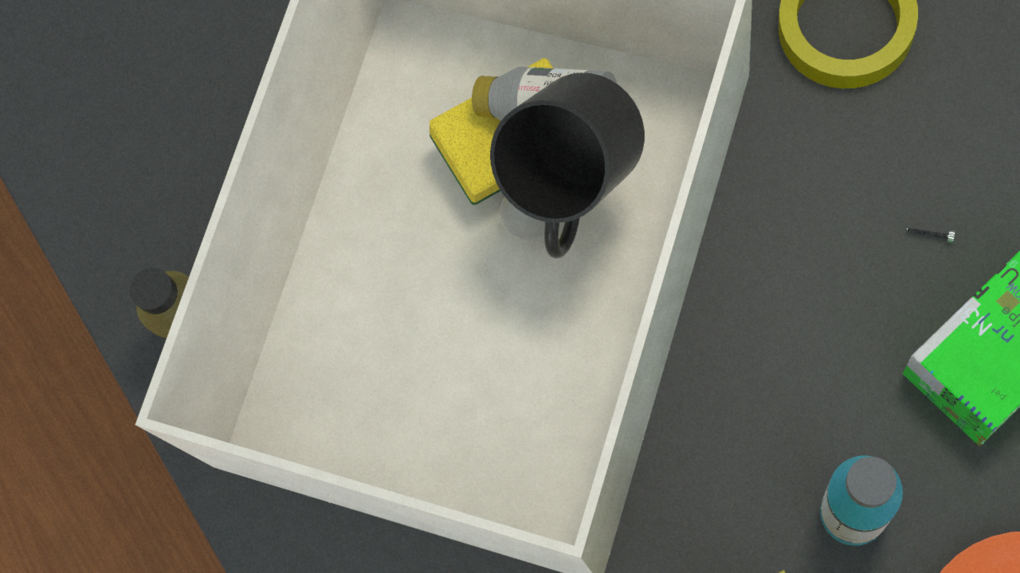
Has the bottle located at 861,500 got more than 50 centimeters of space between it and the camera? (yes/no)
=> Yes
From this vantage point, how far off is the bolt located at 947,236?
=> About 117.8 centimeters
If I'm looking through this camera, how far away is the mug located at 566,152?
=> About 113.9 centimeters
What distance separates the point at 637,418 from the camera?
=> About 109.8 centimeters
